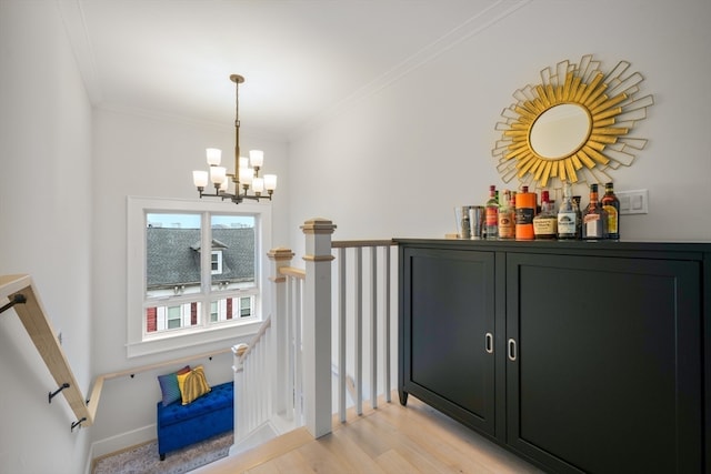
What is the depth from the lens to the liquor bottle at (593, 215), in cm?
136.1
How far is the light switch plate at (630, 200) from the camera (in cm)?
146.1
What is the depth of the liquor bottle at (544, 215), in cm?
146.8
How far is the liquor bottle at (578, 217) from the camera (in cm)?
143.6
